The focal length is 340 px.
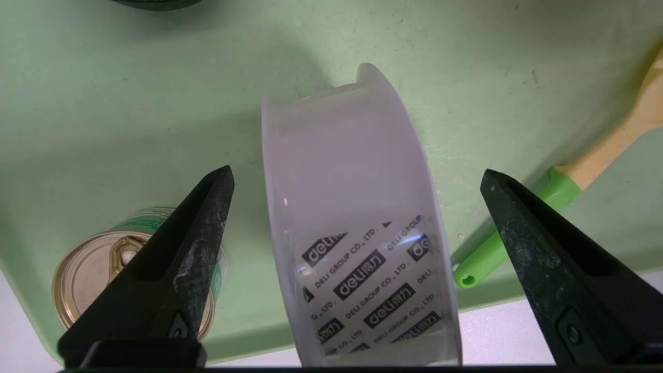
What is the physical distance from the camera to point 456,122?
0.534ft

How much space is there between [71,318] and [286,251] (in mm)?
130

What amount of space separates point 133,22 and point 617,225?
0.264m

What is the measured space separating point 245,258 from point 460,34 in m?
0.152

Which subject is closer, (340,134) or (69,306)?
(340,134)

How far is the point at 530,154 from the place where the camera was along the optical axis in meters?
0.169

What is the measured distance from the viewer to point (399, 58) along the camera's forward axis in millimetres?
154

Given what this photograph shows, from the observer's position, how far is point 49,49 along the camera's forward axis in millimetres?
145

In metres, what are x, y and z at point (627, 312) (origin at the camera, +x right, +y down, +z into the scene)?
(0.059, 0.024, 0.065)

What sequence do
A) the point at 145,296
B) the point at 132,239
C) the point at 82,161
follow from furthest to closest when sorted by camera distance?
the point at 82,161 → the point at 132,239 → the point at 145,296

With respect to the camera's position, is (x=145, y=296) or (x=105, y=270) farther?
(x=105, y=270)

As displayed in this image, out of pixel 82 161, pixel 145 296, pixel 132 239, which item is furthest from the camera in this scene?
pixel 82 161

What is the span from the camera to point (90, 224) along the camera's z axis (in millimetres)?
167

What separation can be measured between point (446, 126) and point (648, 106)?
9.3cm

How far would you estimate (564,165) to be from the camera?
0.562 feet

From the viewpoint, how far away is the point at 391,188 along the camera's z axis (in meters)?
0.072

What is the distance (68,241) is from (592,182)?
275 millimetres

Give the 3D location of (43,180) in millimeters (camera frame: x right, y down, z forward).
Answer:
(-139, -4, 160)

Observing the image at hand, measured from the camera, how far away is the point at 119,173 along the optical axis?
0.528ft

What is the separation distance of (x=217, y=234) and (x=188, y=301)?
0.089ft

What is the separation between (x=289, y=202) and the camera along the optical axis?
0.236ft

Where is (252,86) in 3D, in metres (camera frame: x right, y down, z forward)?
(-0.036, -0.047, 0.154)

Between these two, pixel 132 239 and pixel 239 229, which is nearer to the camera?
pixel 132 239
